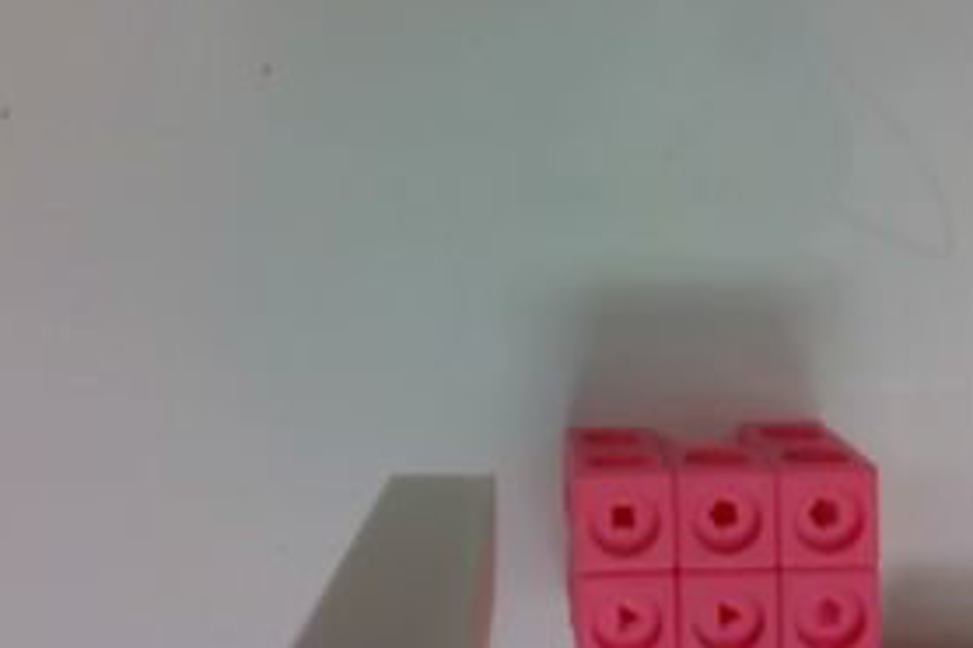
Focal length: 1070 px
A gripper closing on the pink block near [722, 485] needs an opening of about 1.9 centimetres.
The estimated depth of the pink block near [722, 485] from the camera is 21.1 centimetres.
